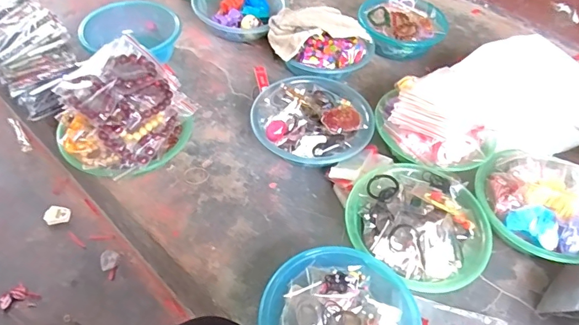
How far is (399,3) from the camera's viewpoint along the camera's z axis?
1.171 metres

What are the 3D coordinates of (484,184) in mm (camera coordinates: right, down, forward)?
(356, 41, 794)

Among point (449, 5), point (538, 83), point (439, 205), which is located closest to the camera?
point (439, 205)

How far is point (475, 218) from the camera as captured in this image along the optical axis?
73.3 centimetres

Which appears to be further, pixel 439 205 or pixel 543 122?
pixel 543 122

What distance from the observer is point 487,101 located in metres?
0.920

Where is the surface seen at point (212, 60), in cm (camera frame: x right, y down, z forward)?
(-18.7, -24.7, 106.2)

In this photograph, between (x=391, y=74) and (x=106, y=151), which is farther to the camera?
(x=391, y=74)

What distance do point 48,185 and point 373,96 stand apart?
0.776 metres

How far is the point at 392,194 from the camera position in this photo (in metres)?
0.757

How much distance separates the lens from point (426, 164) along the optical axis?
0.799 m

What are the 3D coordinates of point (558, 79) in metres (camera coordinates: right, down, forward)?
(0.634, -0.197, 1.035)

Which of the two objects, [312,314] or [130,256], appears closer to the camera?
[312,314]

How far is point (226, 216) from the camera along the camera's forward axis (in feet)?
2.547

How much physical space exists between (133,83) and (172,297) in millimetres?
429

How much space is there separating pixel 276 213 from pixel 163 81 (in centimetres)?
30.8

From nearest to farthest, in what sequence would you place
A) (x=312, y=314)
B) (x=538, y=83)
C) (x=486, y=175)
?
(x=312, y=314) → (x=486, y=175) → (x=538, y=83)

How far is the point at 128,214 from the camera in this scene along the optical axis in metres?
0.763

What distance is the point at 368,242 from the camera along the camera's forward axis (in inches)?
28.00

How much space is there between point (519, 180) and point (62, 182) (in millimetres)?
963

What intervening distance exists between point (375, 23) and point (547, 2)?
0.526m

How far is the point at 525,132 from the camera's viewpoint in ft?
2.960

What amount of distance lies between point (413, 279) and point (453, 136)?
28.1 cm
